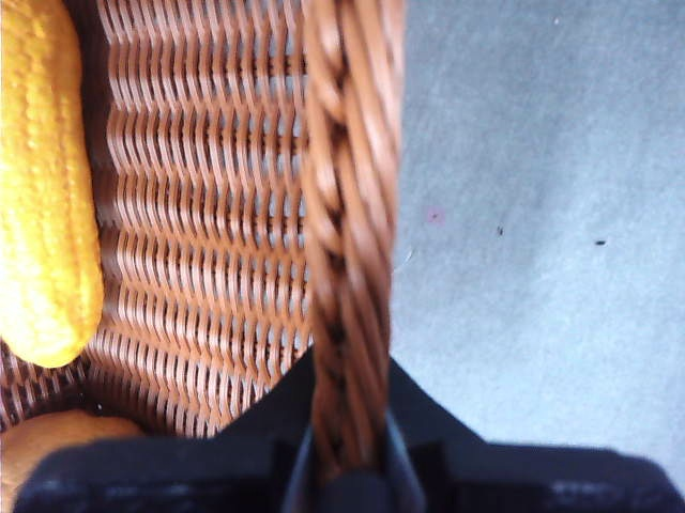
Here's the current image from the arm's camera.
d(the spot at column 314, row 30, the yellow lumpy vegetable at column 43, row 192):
16 centimetres
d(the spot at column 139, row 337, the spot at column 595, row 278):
24 centimetres
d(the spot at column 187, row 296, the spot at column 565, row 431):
24 centimetres
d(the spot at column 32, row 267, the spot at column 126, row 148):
6 centimetres
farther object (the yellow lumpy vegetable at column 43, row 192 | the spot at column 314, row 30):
the yellow lumpy vegetable at column 43, row 192
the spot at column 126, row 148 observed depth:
20 centimetres
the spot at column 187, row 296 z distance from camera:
20 centimetres
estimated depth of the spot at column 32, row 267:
19 centimetres
